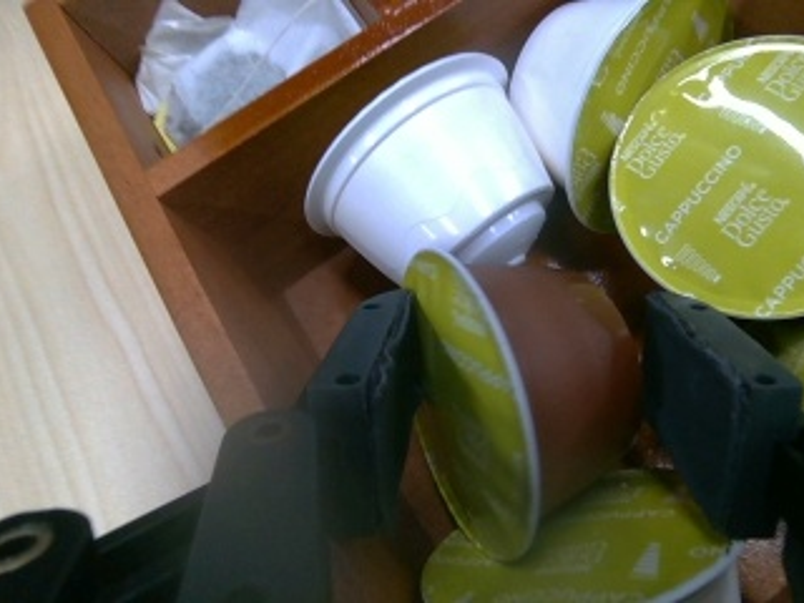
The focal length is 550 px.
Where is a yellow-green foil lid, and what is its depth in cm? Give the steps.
Position in the image: (772, 184)
Opposite edges: (773, 36), (773, 317)
Apparent size = 317 - 36 = 281 px
Actual size ~ 5.2 cm
Depth = focal length * actual size / apparent size = 550 * 5.2 / 281 = 10.2 cm
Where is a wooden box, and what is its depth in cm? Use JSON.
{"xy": [229, 242], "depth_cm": 11.8}
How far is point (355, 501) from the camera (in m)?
0.070
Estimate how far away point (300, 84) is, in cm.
10.4
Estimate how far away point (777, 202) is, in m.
0.095
